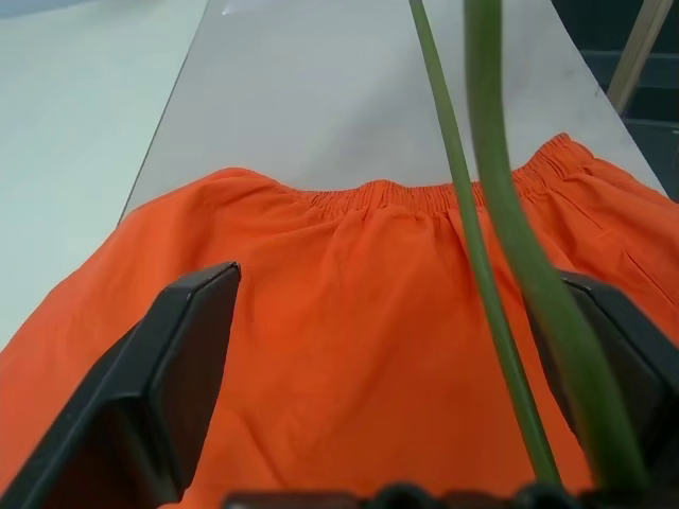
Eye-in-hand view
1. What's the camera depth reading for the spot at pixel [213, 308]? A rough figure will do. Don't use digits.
Eight centimetres
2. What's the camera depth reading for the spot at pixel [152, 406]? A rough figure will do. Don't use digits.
Six centimetres
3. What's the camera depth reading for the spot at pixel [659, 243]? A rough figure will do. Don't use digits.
Twenty centimetres
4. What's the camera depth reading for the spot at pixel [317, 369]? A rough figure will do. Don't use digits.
Twenty-two centimetres
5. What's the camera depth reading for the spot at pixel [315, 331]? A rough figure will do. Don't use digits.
Twenty-three centimetres
